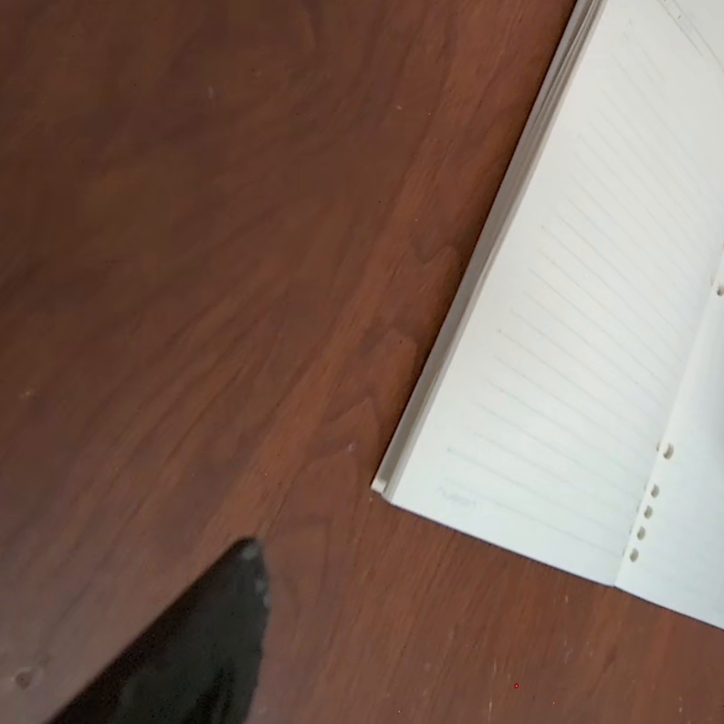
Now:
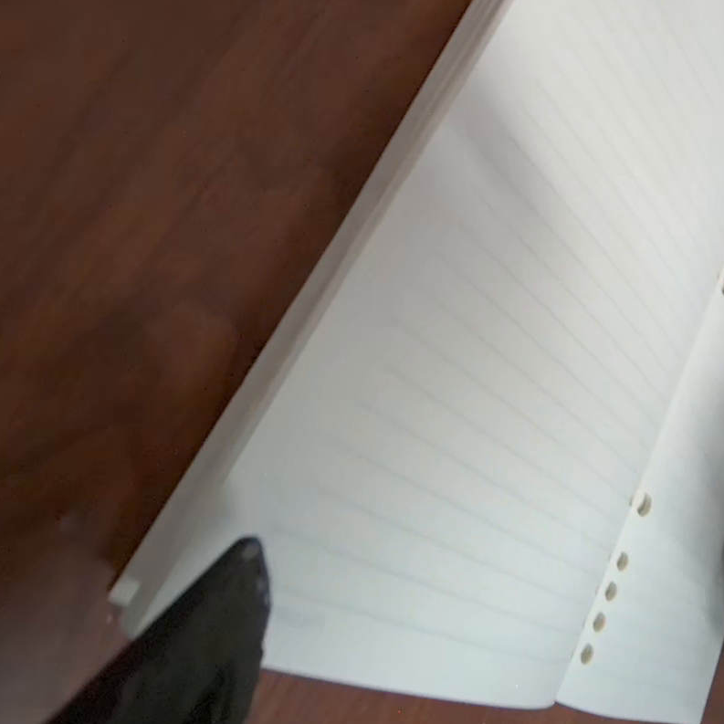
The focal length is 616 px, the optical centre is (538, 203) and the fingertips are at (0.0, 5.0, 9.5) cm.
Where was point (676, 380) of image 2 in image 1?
[686, 360]
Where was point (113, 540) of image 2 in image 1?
[370, 458]
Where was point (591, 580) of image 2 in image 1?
[633, 501]
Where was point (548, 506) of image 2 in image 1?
[600, 446]
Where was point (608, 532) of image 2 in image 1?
[642, 468]
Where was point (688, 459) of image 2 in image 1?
[700, 417]
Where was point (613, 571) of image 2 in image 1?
[648, 498]
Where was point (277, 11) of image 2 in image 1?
[422, 163]
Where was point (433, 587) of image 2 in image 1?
[535, 492]
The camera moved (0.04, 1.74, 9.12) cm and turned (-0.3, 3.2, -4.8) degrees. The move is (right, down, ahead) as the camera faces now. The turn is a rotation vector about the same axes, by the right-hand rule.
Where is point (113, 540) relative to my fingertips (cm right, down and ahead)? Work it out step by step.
Same point in image 1: (370, 458)
Lens distortion: small
Without the rotation = (370, 458) rotated by (0.3, -3.2, 4.8) degrees = (312, 442)
Shift in x = 312 − 113 = 199 px
Pixels from centre = 312 − 538 = -226 px
Depth = (focal length × move right − pixels from centre × move ahead) ÷ shift = (616 × 0.04 − (-226) × 9.12) ÷ 199 = (24.64 − (-2061.12)) ÷ 199 = 2085.76 ÷ 199 = 10.5 cm
Right of the camera ≈ -7.3 cm
Down from the camera ≈ 5.4 cm
From the fingertips = (right, down, depth) − fingertips = (-7.3, 5.4, 10.5) − (0.0, 5.0, 9.5) = (-7.3, 0.4, 1.0) cm
Between the fingers? no
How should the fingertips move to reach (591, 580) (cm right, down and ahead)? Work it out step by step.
Same point in image 1: (633, 501)
Lens distortion: small
Without the rotation = (633, 501) rotated by (0.3, -3.2, 4.8) degrees = (573, 501)
Shift in y = 501 − 580 = -79 px
Pixels from centre = 501 − 203 = 298 px
Depth = (focal length × move down − pixels from centre × move ahead) ÷ shift = (616 × 1.74 − 298 × 9.12) ÷ (-79) = (1071.84 − 2717.76) ÷ (-79) = -1645.92 ÷ (-79) = 20.8 cm
Right of the camera ≈ 1.8 cm
Down from the camera ≈ 11.9 cm
From the fingertips = (right, down, depth) − fingertips = (1.8, 11.9, 20.8) − (0.0, 5.0, 9.5) = (1.8, 6.9, 11.3) cm
Between the fingers? no
